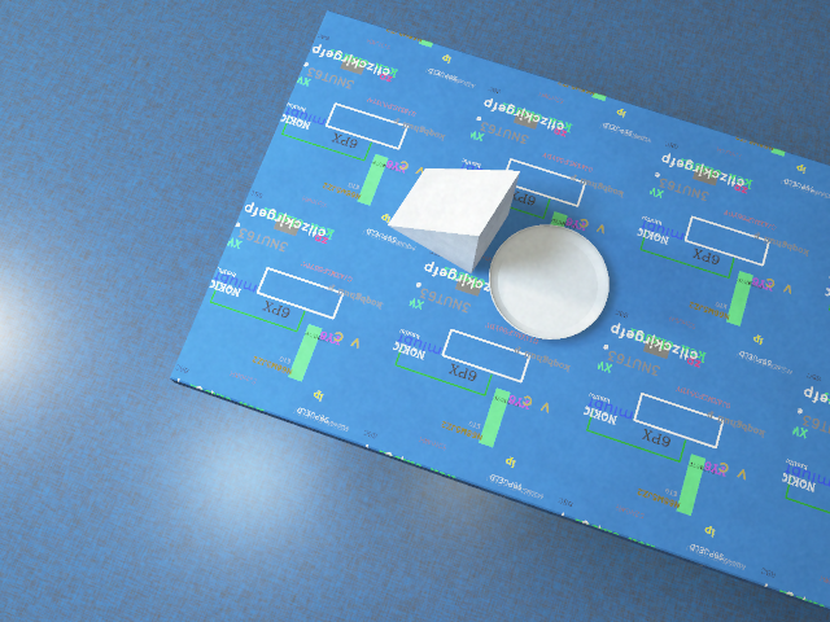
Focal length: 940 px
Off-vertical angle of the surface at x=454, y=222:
43 degrees
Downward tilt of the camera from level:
74 degrees
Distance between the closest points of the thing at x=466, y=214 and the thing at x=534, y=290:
13 mm
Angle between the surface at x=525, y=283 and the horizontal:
0 degrees
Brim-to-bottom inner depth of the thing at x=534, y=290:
9 mm
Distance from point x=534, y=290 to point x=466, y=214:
138 mm
